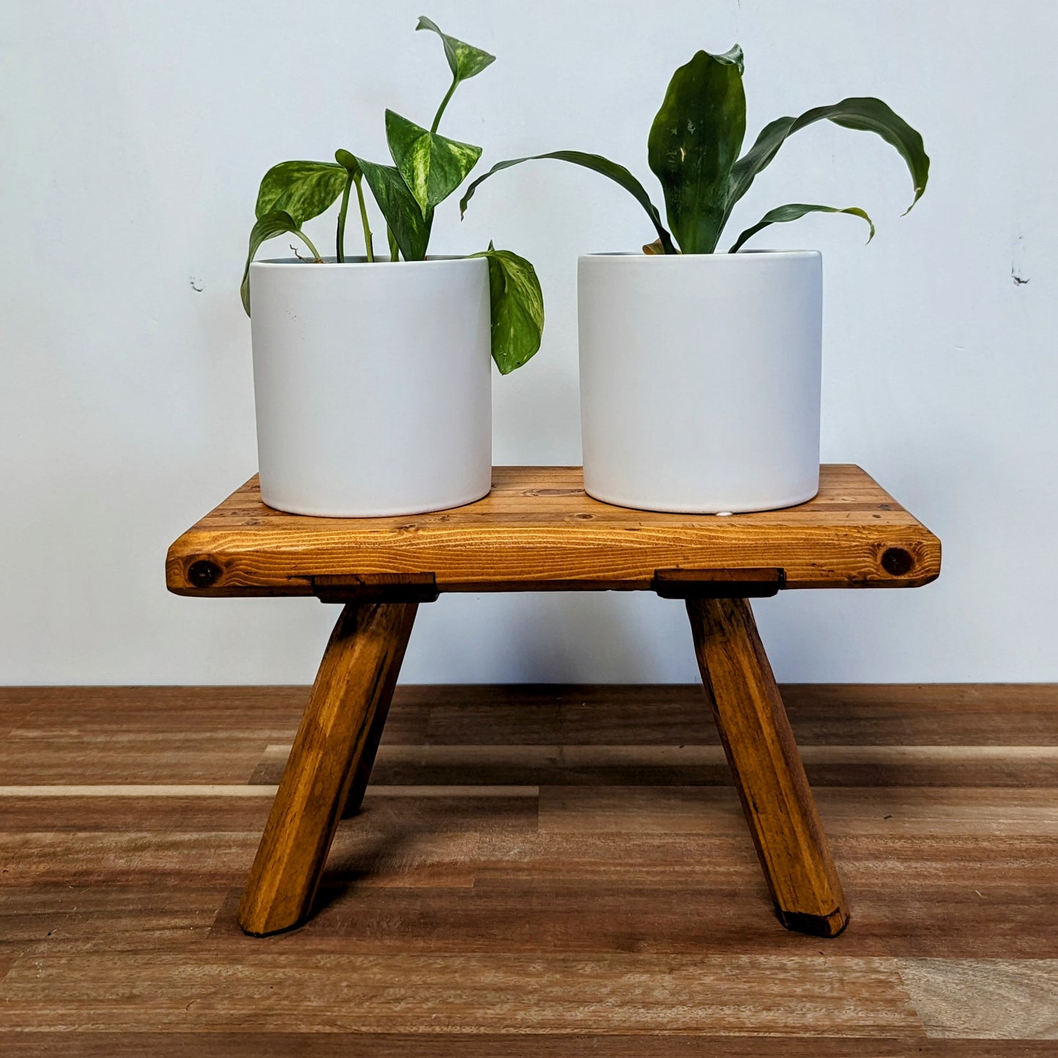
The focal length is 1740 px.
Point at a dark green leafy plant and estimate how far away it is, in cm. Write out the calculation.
Pixel: (716, 162)
Opposite edges: (468, 187), (913, 130)
Size in the image = sqrt((913 - 468)^2 + (187 - 130)^2) = 449 px
True size: about 22.1 cm
Depth = focal length * true size / size in the image = 1740 * 22.1 / 449 = 85.6 cm
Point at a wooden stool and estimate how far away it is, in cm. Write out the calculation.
Pixel: (547, 556)
Opposite edges: (177, 592), (939, 572)
Size in the image = sqrt((939 - 177)^2 + (592 - 572)^2) = 762 px
True size: about 38.6 cm
Depth = focal length * true size / size in the image = 1740 * 38.6 / 762 = 88.1 cm
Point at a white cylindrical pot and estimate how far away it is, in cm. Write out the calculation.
Pixel: (701, 380)
Opposite edges: (701, 255), (701, 511)
Size in the image = 511 - 255 = 256 px
True size: about 12.9 cm
Depth = focal length * true size / size in the image = 1740 * 12.9 / 256 = 87.7 cm
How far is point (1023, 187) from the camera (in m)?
1.150
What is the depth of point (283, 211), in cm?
89.5
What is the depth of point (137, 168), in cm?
116.0
